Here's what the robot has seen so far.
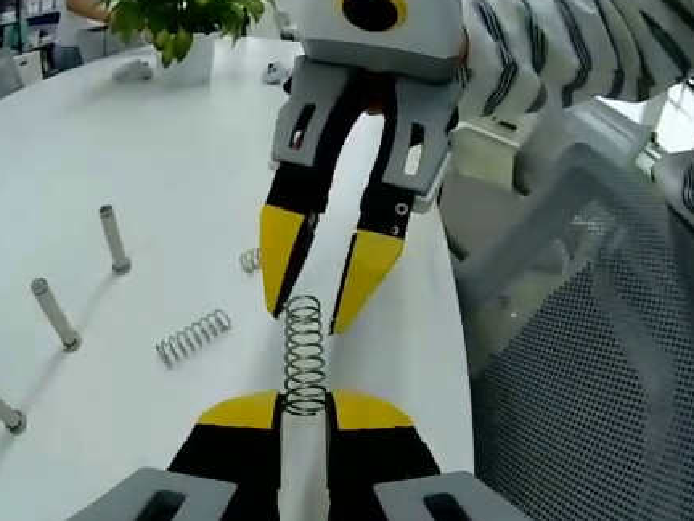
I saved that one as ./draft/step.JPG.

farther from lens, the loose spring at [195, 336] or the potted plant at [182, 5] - The potted plant.
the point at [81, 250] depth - 23.2cm.
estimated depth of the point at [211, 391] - 18.0cm.
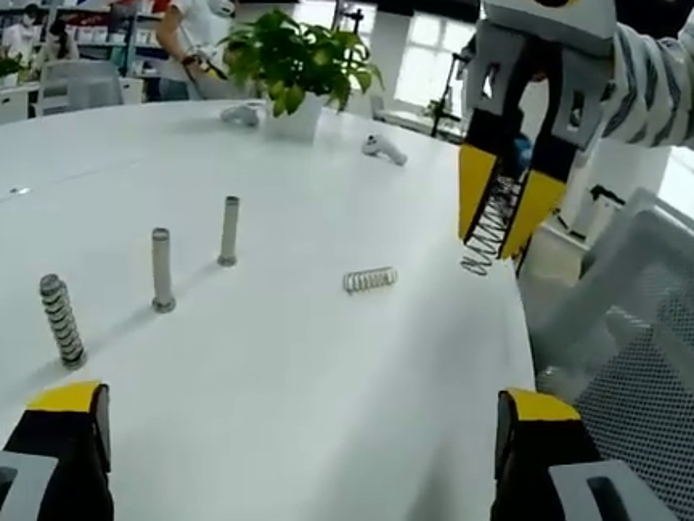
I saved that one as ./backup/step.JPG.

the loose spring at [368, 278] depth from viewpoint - 29.7cm.
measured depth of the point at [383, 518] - 12.6cm.
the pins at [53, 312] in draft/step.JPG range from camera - 14.6cm.
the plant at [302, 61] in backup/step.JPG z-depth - 67.4cm.
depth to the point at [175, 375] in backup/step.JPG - 16.7cm.
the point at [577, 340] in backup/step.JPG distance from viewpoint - 25.5cm.
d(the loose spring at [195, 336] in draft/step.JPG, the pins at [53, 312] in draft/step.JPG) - 9.5cm.
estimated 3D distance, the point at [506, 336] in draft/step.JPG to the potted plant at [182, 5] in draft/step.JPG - 77.6cm.
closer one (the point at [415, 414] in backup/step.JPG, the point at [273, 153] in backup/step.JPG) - The point at [415, 414] in backup/step.JPG.
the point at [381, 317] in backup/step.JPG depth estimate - 26.6cm.
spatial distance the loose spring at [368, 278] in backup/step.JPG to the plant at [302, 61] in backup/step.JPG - 60.9cm.
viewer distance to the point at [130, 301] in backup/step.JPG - 20.2cm.
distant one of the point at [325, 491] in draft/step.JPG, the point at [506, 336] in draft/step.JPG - The point at [506, 336] in draft/step.JPG.
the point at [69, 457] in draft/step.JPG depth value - 11.8cm.
